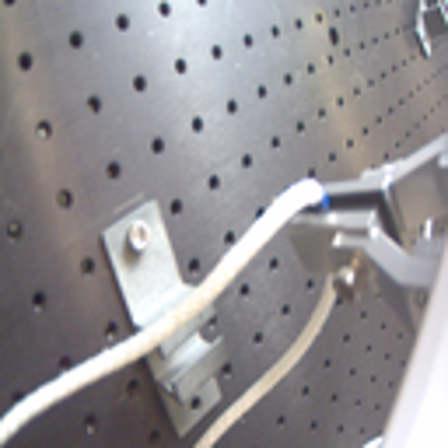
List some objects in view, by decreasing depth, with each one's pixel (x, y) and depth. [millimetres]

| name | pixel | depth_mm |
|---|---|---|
| silver metal bracket | [183, 365] | 165 |
| metal bolt | [138, 236] | 165 |

